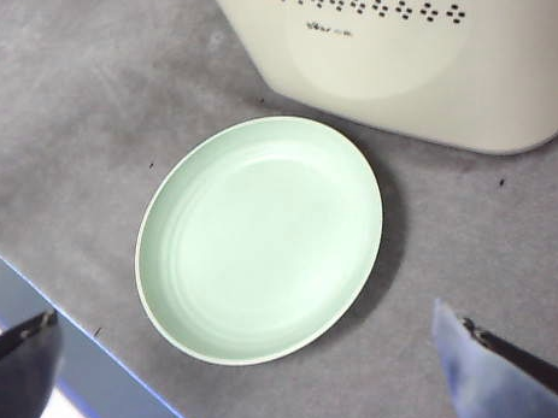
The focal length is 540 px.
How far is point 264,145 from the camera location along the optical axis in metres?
0.453

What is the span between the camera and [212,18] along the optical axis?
570mm

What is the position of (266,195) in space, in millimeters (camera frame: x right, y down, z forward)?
(-10, -11, 437)

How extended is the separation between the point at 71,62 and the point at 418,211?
0.451 meters

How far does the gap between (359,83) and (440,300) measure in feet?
0.501

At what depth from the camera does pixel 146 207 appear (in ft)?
1.599

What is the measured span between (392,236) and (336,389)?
0.367 feet

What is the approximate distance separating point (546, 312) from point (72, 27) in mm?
599

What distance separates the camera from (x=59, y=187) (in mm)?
543

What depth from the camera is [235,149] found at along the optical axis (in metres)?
0.458

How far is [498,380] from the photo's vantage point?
0.108m

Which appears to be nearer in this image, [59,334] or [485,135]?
[59,334]

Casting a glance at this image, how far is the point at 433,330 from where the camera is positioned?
35.0 centimetres

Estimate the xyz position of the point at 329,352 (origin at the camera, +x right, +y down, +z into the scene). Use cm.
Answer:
(3.4, 9.7, 36.7)

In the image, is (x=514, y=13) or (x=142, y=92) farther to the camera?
(x=142, y=92)

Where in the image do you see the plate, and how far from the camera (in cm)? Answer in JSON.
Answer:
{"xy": [263, 240], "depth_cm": 41.9}

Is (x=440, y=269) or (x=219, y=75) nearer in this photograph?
(x=440, y=269)

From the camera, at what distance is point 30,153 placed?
0.584 m
